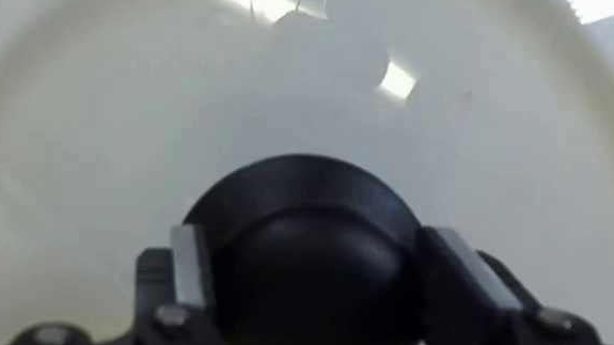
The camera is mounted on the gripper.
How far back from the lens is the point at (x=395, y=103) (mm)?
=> Approx. 225 mm
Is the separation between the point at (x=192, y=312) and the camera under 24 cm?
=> Yep
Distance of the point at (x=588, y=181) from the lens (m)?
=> Approx. 0.232 m
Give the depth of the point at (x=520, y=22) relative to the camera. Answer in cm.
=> Approx. 22.8 cm
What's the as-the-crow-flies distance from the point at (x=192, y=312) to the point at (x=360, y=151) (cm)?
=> Approx. 10.9 cm
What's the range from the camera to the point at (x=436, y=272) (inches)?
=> Approx. 6.4 in
